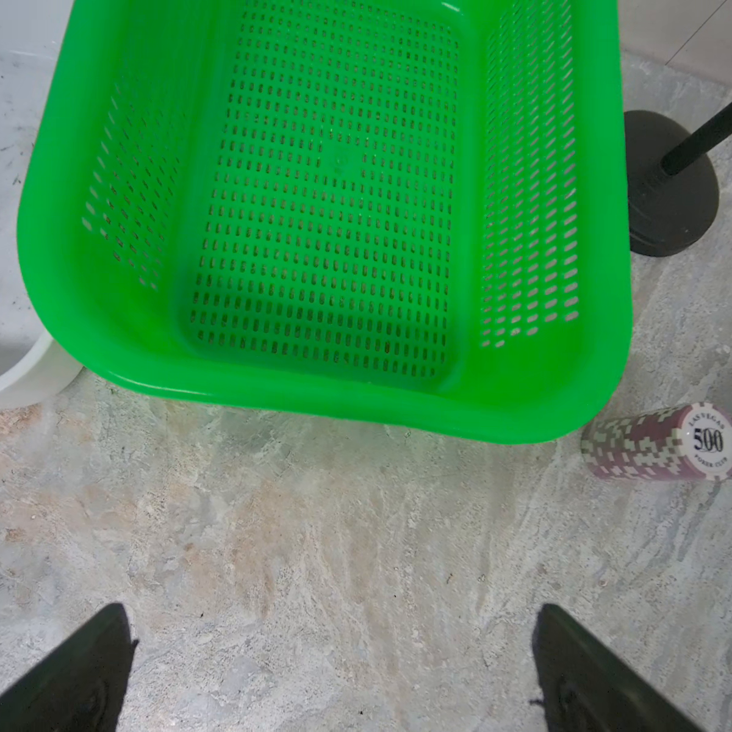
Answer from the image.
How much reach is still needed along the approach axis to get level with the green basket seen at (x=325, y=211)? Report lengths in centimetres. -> Roughly 24.1 centimetres ahead of the tips.
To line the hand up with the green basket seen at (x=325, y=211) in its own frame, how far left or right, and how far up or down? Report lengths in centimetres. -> Move the gripper 0.3 centimetres to the left and 6.2 centimetres up.
